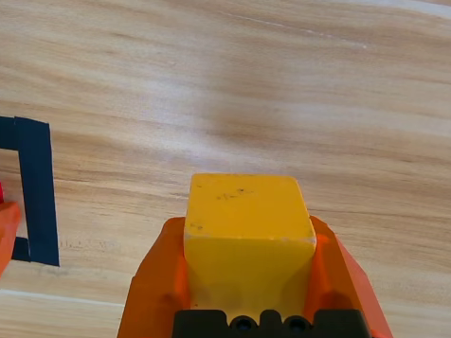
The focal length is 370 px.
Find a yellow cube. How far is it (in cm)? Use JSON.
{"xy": [250, 240], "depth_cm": 11.2}
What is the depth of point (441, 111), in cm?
20.7
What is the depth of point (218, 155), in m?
0.220
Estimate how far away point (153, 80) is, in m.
0.201
